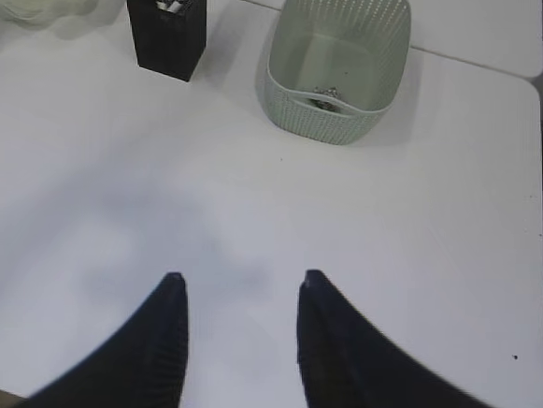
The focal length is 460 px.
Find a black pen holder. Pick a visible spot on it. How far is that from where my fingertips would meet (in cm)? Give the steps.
Where the fingertips would meet: pixel (241, 284), depth ≈ 12.1 cm
Black pen holder: pixel (170, 39), depth ≈ 54.5 cm
Forward = object depth - fingertip depth = 54.5 - 12.1 = 42.4 cm
Right of the fingertips ≈ -8.8 cm
Down from the fingertips ≈ -20.1 cm
Straight-line distance = √(forward² + right² + down²) = √(42.4² + (-8.8)² + (-20.1)²) = 47.7 cm
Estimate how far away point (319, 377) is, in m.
0.10
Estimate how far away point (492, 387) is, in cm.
45.7
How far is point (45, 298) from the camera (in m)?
0.47
